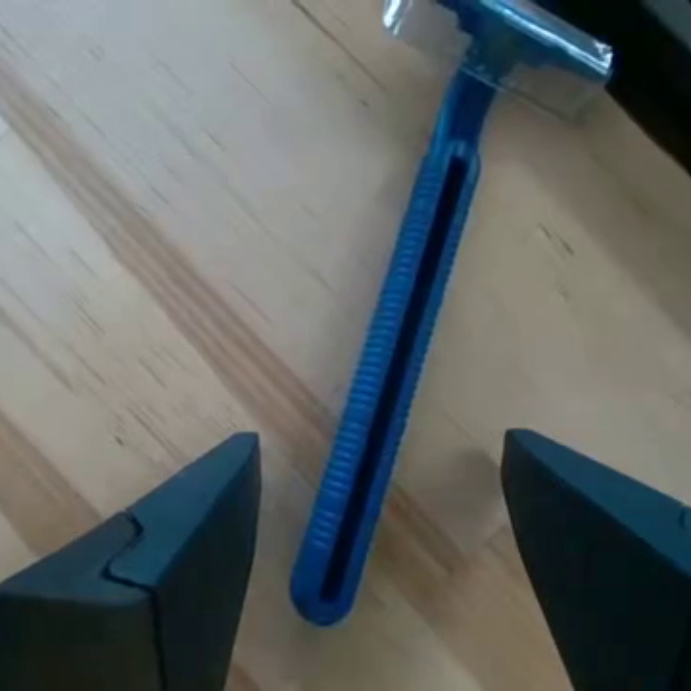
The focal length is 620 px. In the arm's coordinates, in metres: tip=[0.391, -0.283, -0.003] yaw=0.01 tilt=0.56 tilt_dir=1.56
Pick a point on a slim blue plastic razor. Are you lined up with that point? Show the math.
Slim blue plastic razor: at (402, 365)
Where the gripper would land: (392, 449)
Error right in the picture ≈ 0.001 m
Error up in the picture ≈ 0.014 m
Picture right, in the arm's axes = (cos(yaw), sin(yaw)) = (cos(0.01), sin(0.01)) = (1.000, 0.010)
Picture up, in the arm's axes = (-sin(yaw), cos(yaw)) = (-0.010, 1.000)
Move = error right × picture right + error up × picture up = 0.001 × (1.000, 0.010) + 0.014 × (-0.010, 1.000) = (0.001, 0.014) m
Target = tip + move = (0.391, -0.283) + (0.001, 0.014) = (0.392, -0.269) m
Length of the move = √(0.001² + 0.014²) = 0.014 m
Lined up (within 0.02 m)? 0.014 < 0.02, so yes
